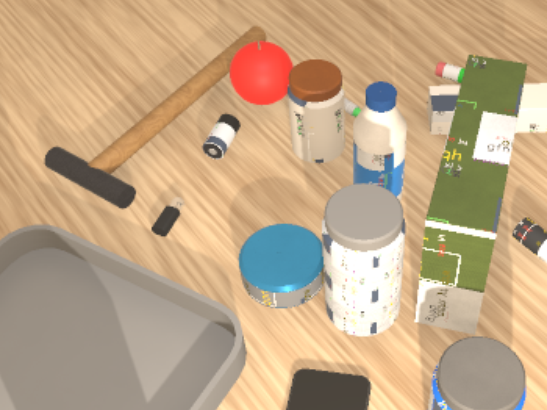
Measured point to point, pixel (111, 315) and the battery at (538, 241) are 16.8 inches apart.
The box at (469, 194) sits 26.0 inches from the camera.
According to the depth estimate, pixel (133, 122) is 38.5 inches from the camera.
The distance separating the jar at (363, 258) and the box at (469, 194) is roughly 4.1 inches.
